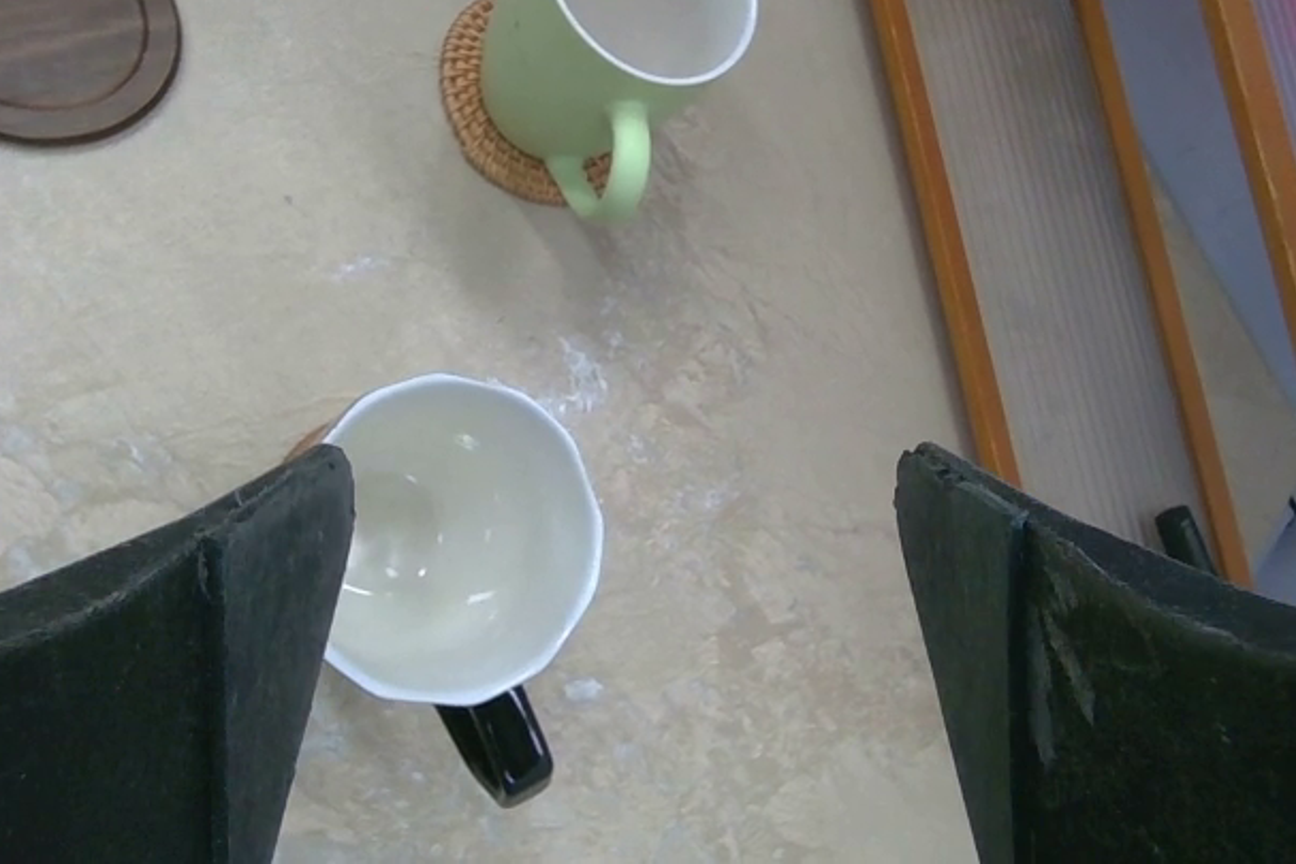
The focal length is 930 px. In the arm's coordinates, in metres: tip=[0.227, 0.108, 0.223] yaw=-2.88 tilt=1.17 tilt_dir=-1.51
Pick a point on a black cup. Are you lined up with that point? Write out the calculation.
Black cup: at (460, 534)
Going straight down, the gripper lands at: (389, 529)
Gap right in the image ≈ 0.021 m
Gap up in the image ≈ -0.003 m
Image right, in the arm's axes = (cos(yaw), sin(yaw)) = (cos(-2.88), sin(-2.88)) = (-0.966, -0.259)
Image up, in the arm's axes = (-sin(yaw), cos(yaw)) = (0.259, -0.966)
Move = gap right × image right + gap up × image up = 0.021 × (-0.966, -0.259) + (-0.003) × (0.259, -0.966) = (-0.021, -0.003) m
Target = tip + move = (0.227, 0.108) + (-0.021, -0.003) = (0.206, 0.105) m
Length of the move = √((-0.021)² + (-0.003)²) = 0.021 m
Lined up (within 0.02 m)? 0.021 ≥ 0.02, so no
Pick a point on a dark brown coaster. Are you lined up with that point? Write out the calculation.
Dark brown coaster: at (26, 18)
Going straight down, the gripper lands at: (389, 529)
Gap right in the image ≈ -0.133 m
Gap up in the image ≈ 0.170 m
Image right, in the arm's axes = (cos(yaw), sin(yaw)) = (cos(-2.88), sin(-2.88)) = (-0.966, -0.259)
Image up, in the arm's axes = (-sin(yaw), cos(yaw)) = (0.259, -0.966)
Move = gap right × image right + gap up × image up = -0.133 × (-0.966, -0.259) + 0.170 × (0.259, -0.966) = (0.173, -0.130) m
Target = tip + move = (0.227, 0.108) + (0.173, -0.130) = (0.400, -0.022) m
Length of the move = √(0.173² + (-0.130)²) = 0.216 m
Lined up (within 0.02 m)? 0.216 ≥ 0.02, so no
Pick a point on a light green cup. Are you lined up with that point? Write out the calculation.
Light green cup: at (630, 11)
Going straight down, the gripper lands at: (389, 529)
Gap right in the image ≈ 0.071 m
Gap up in the image ≈ 0.196 m
Image right, in the arm's axes = (cos(yaw), sin(yaw)) = (cos(-2.88), sin(-2.88)) = (-0.966, -0.259)
Image up, in the arm's axes = (-sin(yaw), cos(yaw)) = (0.259, -0.966)
Move = gap right × image right + gap up × image up = 0.071 × (-0.966, -0.259) + 0.196 × (0.259, -0.966) = (-0.018, -0.208) m
Target = tip + move = (0.227, 0.108) + (-0.018, -0.208) = (0.209, -0.100) m
Length of the move = √((-0.018)² + (-0.208)²) = 0.209 m
Lined up (within 0.02 m)? 0.209 ≥ 0.02, so no
